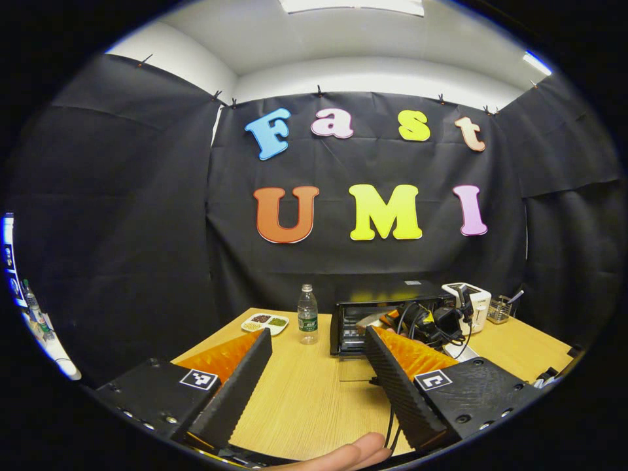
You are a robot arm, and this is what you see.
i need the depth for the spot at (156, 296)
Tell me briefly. The depth is 61.6 cm.
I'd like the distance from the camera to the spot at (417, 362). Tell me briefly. 8.3 cm from the camera.
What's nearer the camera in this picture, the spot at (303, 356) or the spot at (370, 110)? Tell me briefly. The spot at (303, 356) is nearer the lens.
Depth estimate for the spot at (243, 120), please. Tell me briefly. About 97.1 cm.
